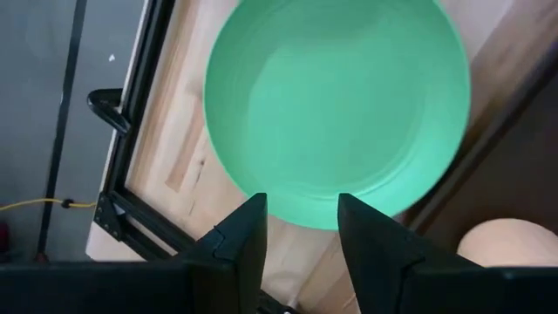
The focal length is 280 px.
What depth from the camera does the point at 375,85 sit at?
0.910ft

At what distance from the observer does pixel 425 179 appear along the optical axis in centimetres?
24.9

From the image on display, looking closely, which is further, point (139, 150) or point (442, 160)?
point (139, 150)

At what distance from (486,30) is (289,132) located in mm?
202

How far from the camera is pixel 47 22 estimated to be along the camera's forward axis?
160.7 cm

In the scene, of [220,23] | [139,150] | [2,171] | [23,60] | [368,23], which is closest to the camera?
[368,23]

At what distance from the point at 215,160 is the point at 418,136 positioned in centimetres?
23.9

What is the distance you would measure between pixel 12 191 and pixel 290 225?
2751mm

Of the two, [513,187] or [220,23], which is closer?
[513,187]

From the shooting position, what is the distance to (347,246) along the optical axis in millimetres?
94

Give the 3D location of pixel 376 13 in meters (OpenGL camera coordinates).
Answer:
(0.090, 0.137, -0.264)

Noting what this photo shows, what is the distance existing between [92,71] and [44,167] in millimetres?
868

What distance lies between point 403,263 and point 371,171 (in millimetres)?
243

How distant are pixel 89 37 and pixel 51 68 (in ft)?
1.276

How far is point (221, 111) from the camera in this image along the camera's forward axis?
1.040 feet

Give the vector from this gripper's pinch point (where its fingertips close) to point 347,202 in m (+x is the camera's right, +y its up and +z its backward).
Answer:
(0.013, 0.004, 0.013)

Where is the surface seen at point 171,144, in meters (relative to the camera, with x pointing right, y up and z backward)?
(-0.151, 0.020, -0.388)

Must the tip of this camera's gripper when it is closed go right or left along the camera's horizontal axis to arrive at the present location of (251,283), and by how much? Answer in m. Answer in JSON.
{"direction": "left", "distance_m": 0.018}

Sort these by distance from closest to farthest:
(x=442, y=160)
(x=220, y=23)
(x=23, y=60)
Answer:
(x=442, y=160)
(x=220, y=23)
(x=23, y=60)

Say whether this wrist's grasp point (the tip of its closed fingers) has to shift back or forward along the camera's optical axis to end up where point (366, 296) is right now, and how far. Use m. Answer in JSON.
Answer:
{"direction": "back", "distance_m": 0.030}

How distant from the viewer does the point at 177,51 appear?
0.351 meters

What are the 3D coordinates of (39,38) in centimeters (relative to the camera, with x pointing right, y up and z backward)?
(-143.5, 71.5, -166.1)

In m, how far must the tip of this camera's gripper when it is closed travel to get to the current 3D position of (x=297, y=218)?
0.199

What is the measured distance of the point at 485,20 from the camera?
0.237m

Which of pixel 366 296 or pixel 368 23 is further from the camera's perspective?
pixel 368 23

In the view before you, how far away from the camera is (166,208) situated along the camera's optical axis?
41.7 centimetres

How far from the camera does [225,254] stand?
6.2 centimetres
